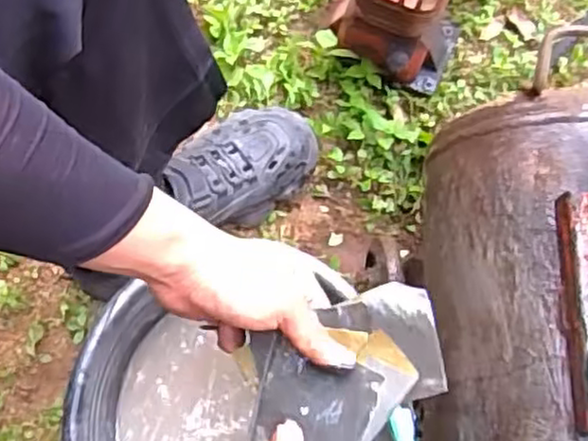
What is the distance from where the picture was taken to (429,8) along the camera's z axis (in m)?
0.639

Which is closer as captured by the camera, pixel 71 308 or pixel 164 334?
pixel 164 334

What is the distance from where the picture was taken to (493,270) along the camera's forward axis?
52.9 cm

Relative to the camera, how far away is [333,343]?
448mm

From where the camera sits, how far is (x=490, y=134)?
550 mm

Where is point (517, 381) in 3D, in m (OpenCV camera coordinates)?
(0.152, 0.109, 0.500)

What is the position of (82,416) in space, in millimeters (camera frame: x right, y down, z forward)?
(-162, 149, 533)

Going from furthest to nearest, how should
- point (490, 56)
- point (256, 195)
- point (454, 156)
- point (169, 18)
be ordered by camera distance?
point (490, 56) > point (256, 195) > point (454, 156) > point (169, 18)

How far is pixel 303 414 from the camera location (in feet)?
1.509

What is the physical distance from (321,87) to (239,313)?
1.470ft

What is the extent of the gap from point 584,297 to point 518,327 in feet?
0.174

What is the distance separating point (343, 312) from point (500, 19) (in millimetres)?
521

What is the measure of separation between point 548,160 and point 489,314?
121mm

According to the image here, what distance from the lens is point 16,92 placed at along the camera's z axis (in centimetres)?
33.0

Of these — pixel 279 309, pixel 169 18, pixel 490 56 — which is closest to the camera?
pixel 279 309

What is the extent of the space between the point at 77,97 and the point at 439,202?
31.5 centimetres

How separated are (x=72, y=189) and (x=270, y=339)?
18.4 cm

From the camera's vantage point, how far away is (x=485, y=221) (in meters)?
0.541

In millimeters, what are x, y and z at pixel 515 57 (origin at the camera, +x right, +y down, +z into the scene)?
(258, -193, 817)

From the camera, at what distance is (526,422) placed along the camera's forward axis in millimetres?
491

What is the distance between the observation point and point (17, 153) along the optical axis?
0.325m

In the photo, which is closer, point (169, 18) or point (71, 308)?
point (169, 18)
